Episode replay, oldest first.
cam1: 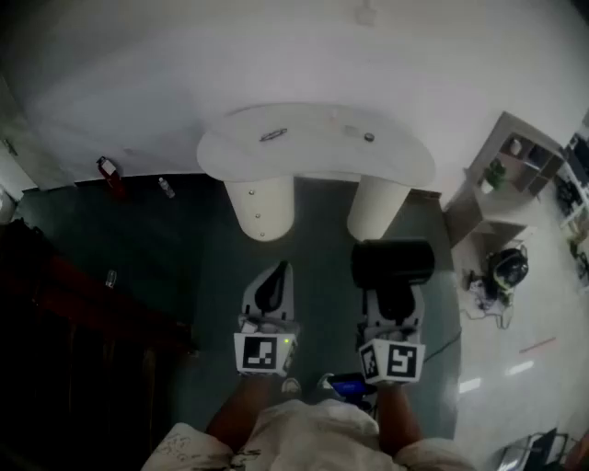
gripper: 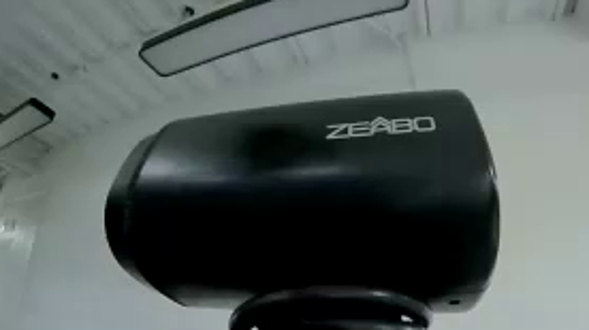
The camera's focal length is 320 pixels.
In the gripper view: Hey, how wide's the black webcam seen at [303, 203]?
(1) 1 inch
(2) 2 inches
2
